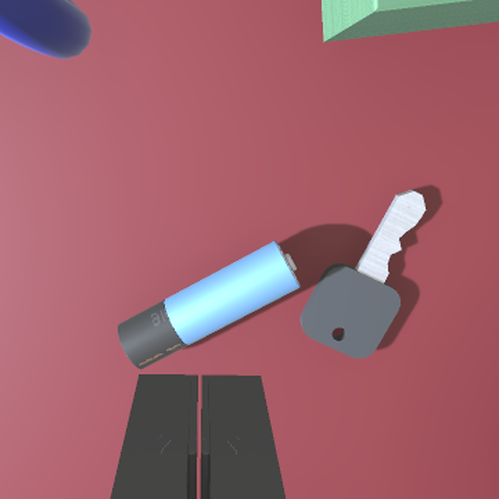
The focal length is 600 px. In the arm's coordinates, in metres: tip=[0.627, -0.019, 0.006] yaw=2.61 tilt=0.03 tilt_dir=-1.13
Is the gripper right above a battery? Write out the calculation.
Battery: pixel (208, 305)
Where the gripper would land: (205, 328)
Gap right in the image: about 0.001 m
Gap up in the image: about 0.006 m
Image right, in the arm's axes = (cos(yaw), sin(yaw)) = (cos(2.61), sin(2.61)) = (-0.862, 0.507)
Image up, in the arm's axes = (-sin(yaw), cos(yaw)) = (-0.507, -0.862)
Move = gap right * image right + gap up * image up = 0.001 * (-0.862, 0.507) + 0.006 * (-0.507, -0.862) = (-0.004, -0.005) m
New position = tip + move = (0.627, -0.019) + (-0.004, -0.005) = (0.623, -0.024) m
Length of the move = sqrt((-0.004)^2 + (-0.005)^2) = 0.006 m
Lined up (within 0.02 m)? 0.006 < 0.02, so yes
